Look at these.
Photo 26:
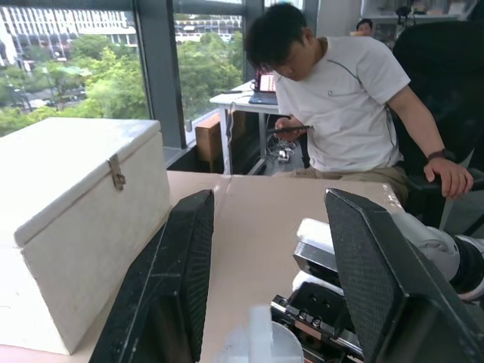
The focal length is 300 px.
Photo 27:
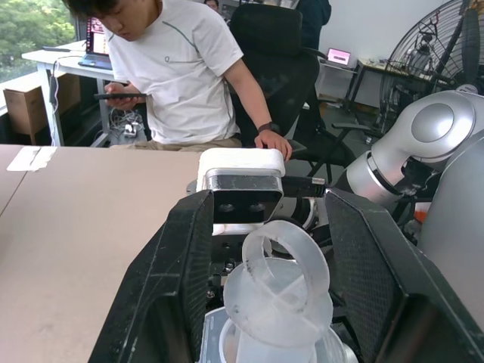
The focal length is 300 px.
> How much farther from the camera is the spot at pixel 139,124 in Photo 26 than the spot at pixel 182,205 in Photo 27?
420 mm.
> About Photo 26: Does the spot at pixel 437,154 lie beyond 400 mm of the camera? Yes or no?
Yes.
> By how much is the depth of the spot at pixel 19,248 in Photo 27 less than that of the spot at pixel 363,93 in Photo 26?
628 mm.
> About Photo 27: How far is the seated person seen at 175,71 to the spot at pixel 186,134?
208 mm.
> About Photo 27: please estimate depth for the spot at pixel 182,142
1058 mm.
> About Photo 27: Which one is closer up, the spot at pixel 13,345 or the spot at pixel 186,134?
The spot at pixel 13,345.
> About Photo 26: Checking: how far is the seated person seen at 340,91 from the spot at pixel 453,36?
390 mm.
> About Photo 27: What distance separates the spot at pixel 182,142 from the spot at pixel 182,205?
1006 mm.
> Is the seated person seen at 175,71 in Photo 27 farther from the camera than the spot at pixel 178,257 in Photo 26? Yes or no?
Yes.
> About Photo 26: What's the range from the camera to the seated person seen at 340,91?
1013 mm.
